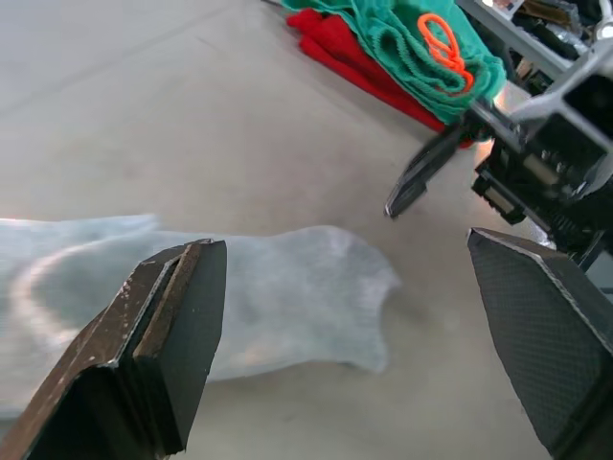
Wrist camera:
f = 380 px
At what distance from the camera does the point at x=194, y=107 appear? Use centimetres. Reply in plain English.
The point at x=194, y=107 sits about 25.1 cm away.
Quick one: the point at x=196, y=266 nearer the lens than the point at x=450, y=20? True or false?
True.
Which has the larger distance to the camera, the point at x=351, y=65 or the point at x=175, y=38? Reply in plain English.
The point at x=351, y=65 is further.
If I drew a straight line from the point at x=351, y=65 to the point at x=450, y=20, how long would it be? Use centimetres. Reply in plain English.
14.3 cm or so.
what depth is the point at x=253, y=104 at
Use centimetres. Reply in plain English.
Depth: 27.9 cm.
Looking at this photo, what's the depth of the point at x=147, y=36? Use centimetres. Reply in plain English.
That's 27.8 cm.
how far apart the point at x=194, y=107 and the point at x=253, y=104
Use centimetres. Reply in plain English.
approx 4.6 cm
